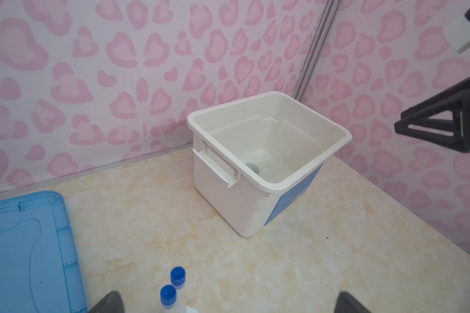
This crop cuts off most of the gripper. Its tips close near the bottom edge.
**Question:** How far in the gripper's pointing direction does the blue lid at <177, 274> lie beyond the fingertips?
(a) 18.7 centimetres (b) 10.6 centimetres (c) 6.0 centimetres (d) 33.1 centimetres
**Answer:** (b)

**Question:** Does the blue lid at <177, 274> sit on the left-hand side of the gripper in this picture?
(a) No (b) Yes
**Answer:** (b)

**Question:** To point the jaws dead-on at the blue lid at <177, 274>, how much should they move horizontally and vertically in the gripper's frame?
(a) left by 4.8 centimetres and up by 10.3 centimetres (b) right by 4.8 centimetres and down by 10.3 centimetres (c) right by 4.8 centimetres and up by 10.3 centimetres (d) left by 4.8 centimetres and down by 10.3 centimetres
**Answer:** (d)

